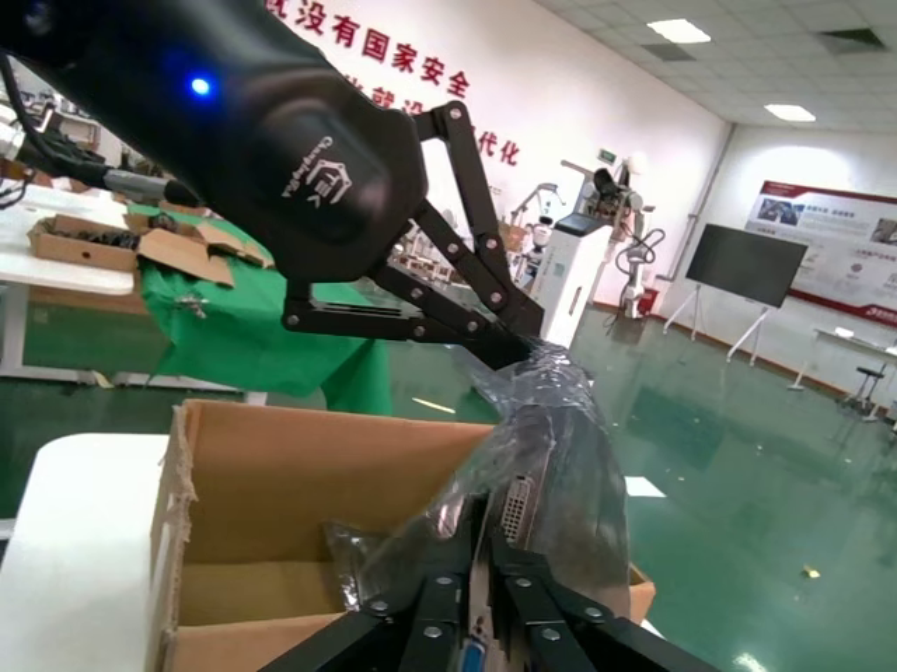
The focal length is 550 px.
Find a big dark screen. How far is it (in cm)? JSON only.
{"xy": [744, 263], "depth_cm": 615.0}
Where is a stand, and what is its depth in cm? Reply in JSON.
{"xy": [596, 237], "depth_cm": 302.4}
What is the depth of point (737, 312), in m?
6.451
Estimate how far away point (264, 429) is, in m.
0.475
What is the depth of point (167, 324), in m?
1.193
